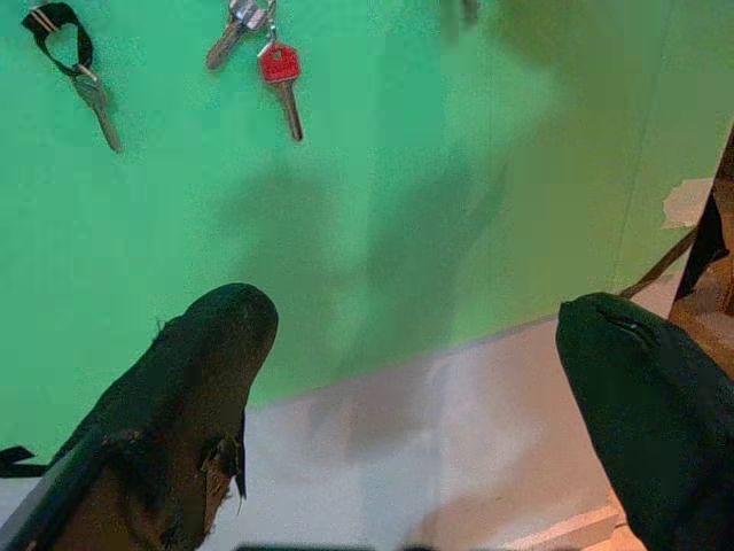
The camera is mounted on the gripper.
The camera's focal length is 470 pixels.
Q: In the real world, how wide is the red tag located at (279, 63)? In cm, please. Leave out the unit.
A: 1.9
